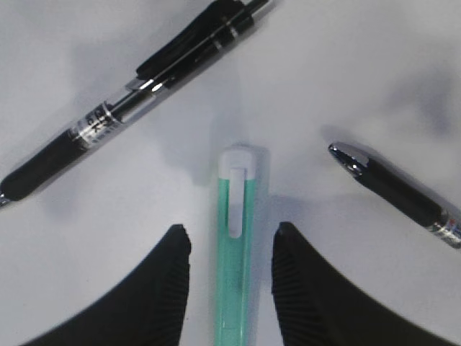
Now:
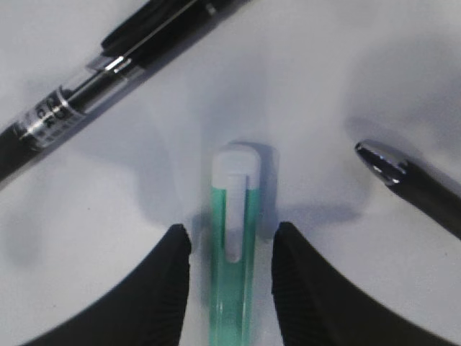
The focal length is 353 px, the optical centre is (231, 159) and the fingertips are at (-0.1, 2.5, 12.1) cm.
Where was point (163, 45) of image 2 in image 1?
[183, 70]
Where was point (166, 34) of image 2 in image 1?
[185, 63]
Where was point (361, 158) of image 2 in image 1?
[333, 156]
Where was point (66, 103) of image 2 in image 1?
[109, 113]
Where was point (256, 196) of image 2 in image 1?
[252, 184]
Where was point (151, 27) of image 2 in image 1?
[175, 56]
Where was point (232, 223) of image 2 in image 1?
[234, 205]
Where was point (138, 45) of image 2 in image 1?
[165, 71]
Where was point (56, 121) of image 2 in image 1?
[101, 127]
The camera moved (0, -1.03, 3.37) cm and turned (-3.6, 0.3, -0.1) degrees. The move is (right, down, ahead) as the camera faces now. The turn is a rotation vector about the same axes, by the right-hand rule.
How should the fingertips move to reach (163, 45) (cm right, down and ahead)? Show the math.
Same point in image 1: (183, 70)
Lens distortion: small
With the camera's turn undone = (183, 70) rotated by (3.6, -0.3, 0.1) degrees = (180, 46)
Disparity in x = 180 - 163 = 17 px
Pixels from centre = 180 - 231 = -51 px
Depth = (focal length * move right - pixels from centre * move ahead) / disparity = (353 * 0 - (-51) * 3.37) / 17 = (0 - (-171.87)) / 17 = 171.87 / 17 = 10.1 cm
Right of the camera = (x - centre x) * depth / focal length = (163 - 231) * 10.1 / 353 = -1.9 cm
Down from the camera = (y - centre y) * depth / focal length = (45 - 159) * 10.1 / 353 = -3.3 cm
From the fingertips = (right, down, depth) - fingertips = (-1.9, -3.3, 10.1) - (-0.1, 2.5, 12.1) = (-1.8, -5.8, -2.0) cm
Between the fingers? no
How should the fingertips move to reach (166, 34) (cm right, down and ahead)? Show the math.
Same point in image 1: (185, 63)
Lens distortion: small
With the camera's turn undone = (185, 63) rotated by (3.6, -0.3, 0.1) degrees = (182, 39)
Disparity in x = 182 - 166 = 16 px
Pixels from centre = 182 - 231 = -49 px
Depth = (focal length * move right - pixels from centre * move ahead) / disparity = (353 * 0 - (-49) * 3.37) / 16 = (0 - (-165.13)) / 16 = 165.13 / 16 = 10.3 cm
Right of the camera = (x - centre x) * depth / focal length = (166 - 231) * 10.3 / 353 = -1.9 cm
Down from the camera = (y - centre y) * depth / focal length = (34 - 159) * 10.3 / 353 = -3.6 cm
From the fingertips = (right, down, depth) - fingertips = (-1.9, -3.6, 10.3) - (-0.1, 2.5, 12.1) = (-1.8, -6.1, -1.8) cm
Between the fingers? no
